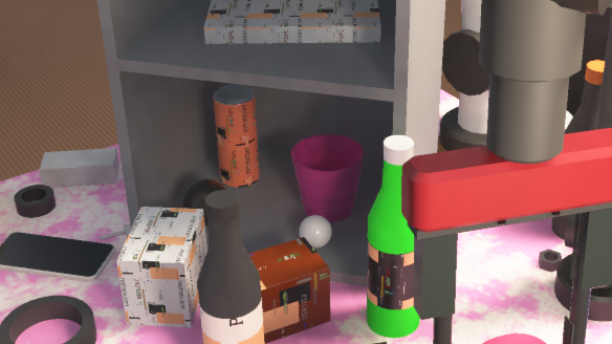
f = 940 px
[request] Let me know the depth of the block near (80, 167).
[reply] That's 128.8cm.
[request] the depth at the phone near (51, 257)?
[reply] The depth is 115.4cm.
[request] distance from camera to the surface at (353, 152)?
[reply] Its depth is about 119.8cm.
